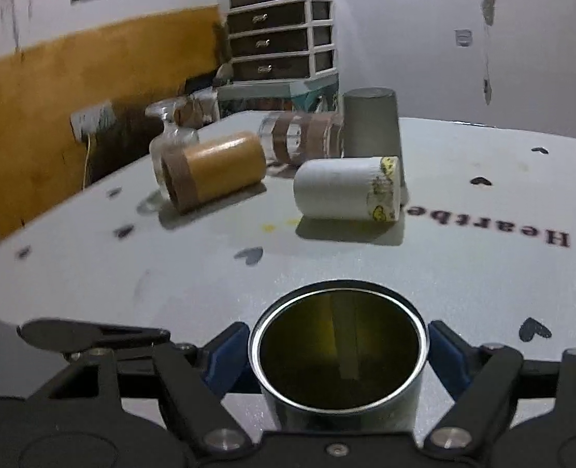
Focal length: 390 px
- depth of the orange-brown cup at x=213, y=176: 17 in.
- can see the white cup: Yep.
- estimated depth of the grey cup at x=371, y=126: 15 in.
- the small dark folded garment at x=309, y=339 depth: Small dark folded garment not found.
